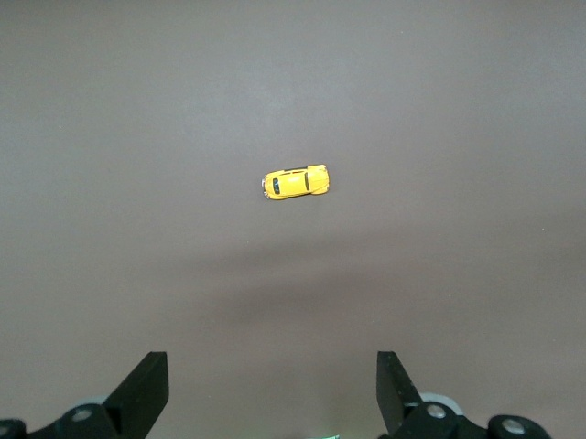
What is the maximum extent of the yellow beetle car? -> 111 millimeters.
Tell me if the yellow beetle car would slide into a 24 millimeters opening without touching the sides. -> No.
